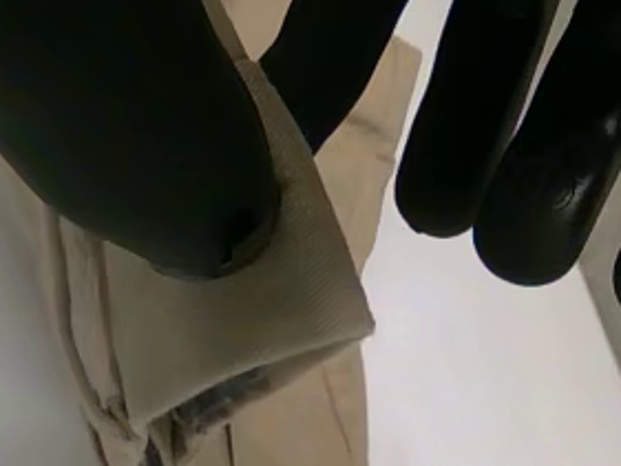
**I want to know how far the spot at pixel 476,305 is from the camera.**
About 62.6 cm

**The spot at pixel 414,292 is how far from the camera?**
About 57.7 cm

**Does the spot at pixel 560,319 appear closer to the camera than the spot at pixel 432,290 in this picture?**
No

